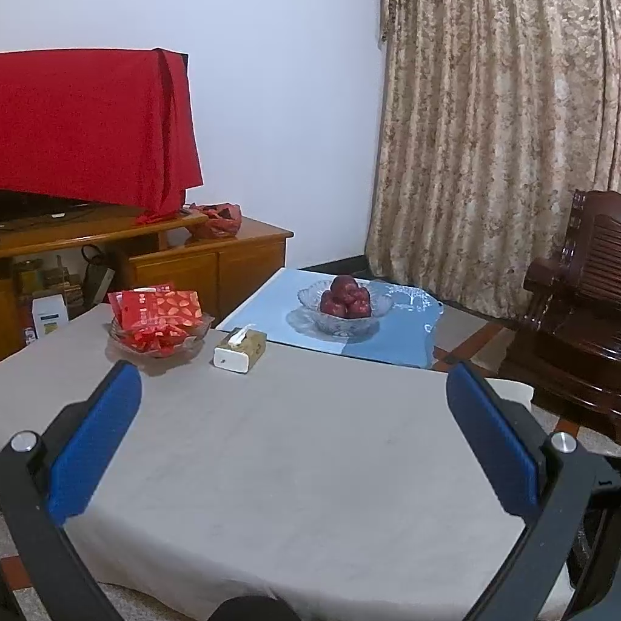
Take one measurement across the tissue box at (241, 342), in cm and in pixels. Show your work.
True size: about 10.9 cm
Edge pixels: (233, 371), (246, 327)
Size in pixels = sqrt((246 - 233)^2 + (371 - 327)^2) = 46 px
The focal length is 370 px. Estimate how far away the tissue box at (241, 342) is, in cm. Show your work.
Depth = focal length * true size / size in pixels = 370 * 10.9 / 46 = 87.7 cm
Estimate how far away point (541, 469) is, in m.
0.06
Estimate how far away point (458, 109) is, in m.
2.28
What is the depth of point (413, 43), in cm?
242.5
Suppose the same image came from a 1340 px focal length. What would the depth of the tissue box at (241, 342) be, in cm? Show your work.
Depth = focal length * true size / size in pixels = 1340 * 10.9 / 46 = 317.5 cm
